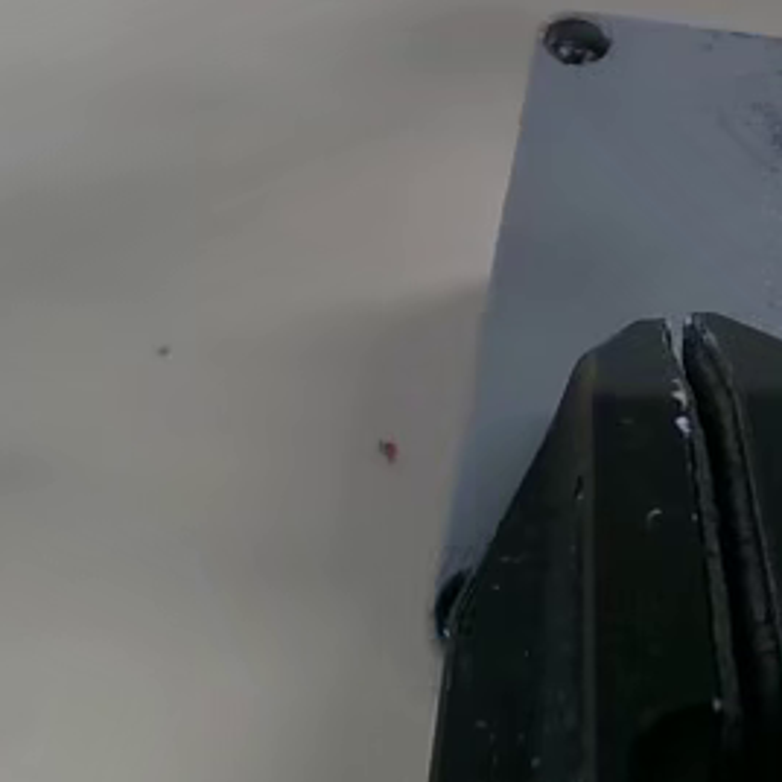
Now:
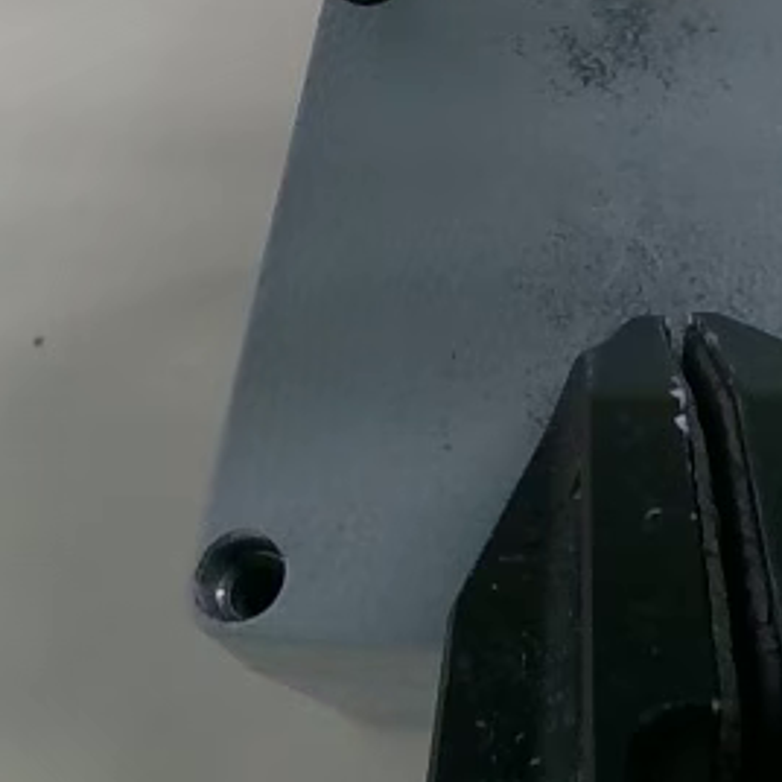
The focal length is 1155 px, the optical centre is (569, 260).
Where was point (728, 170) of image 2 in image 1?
out of view
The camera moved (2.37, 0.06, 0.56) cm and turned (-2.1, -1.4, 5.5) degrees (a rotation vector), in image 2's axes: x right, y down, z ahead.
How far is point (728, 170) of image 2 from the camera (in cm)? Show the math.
In image 1: out of view, so can't triangulate
Depth by eye: about 11.5 cm
